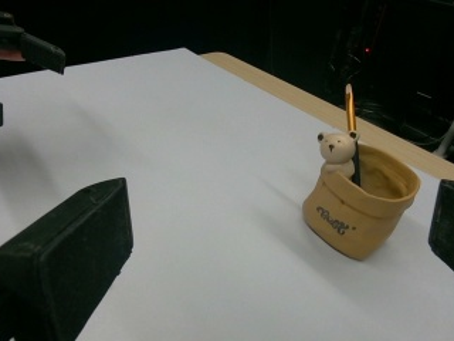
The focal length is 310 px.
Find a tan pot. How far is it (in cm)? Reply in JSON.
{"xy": [352, 215], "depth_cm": 24.7}
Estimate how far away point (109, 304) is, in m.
0.225
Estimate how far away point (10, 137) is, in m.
0.366
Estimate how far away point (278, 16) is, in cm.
149.9
